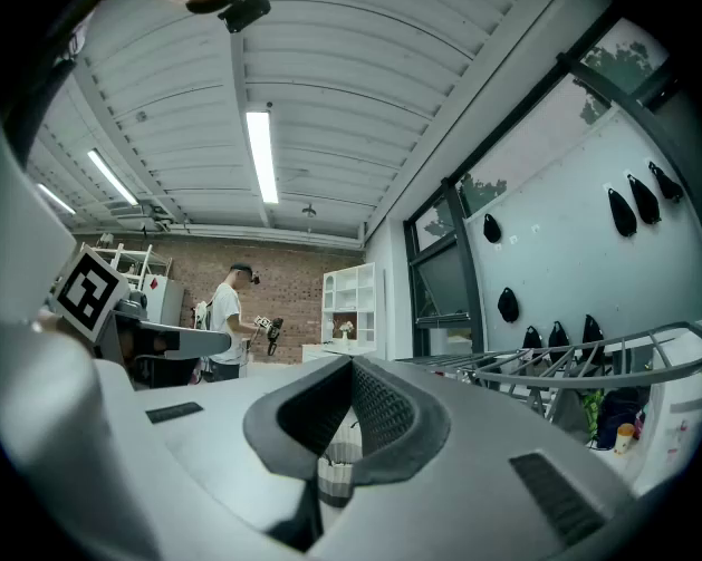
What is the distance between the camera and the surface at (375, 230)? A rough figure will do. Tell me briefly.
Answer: The depth at the surface at (375, 230) is 10 ft.
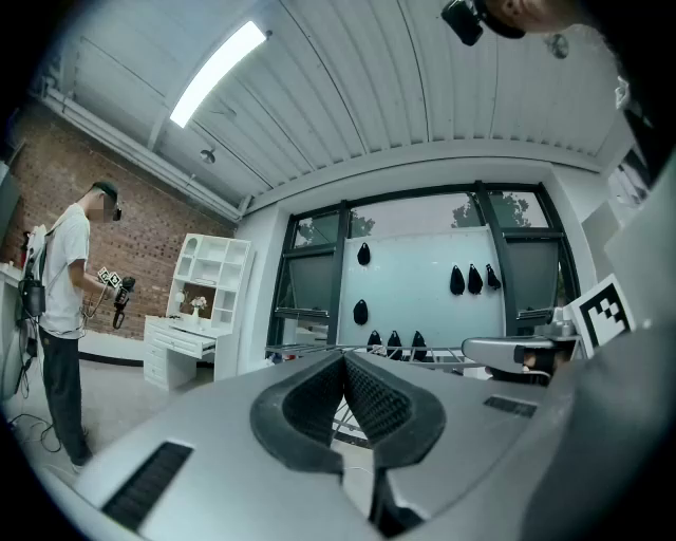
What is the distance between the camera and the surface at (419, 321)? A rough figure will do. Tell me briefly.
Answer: The depth at the surface at (419, 321) is 4 ft.
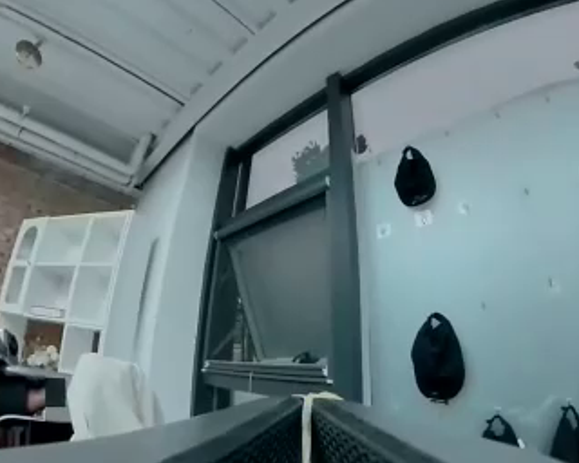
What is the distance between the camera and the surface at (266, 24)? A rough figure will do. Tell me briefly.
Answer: The depth at the surface at (266, 24) is 5 ft.
